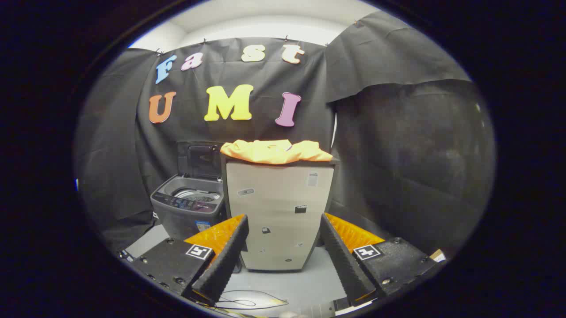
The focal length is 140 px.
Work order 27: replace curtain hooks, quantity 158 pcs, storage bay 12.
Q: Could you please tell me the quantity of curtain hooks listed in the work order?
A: The work order lists 158 pcs of curtain hooks.
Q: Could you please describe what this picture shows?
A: A wide-angle view shows a gripper in front of a pale, cabinet-like box with an orange cloth on top, beside a dark washing machine with its lid up, with colourful letters on a black curtain behind.
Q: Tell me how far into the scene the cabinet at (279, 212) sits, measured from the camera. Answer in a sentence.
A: It's about 469 mm away.
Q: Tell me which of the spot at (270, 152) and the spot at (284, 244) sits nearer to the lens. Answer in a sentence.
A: That would be the spot at (270, 152).
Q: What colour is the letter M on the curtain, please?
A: The letter M is yellow.
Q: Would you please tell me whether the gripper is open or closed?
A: It is open.
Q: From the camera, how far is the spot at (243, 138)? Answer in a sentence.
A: It's 984 mm away.
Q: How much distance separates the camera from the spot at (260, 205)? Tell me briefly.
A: About 452 mm.
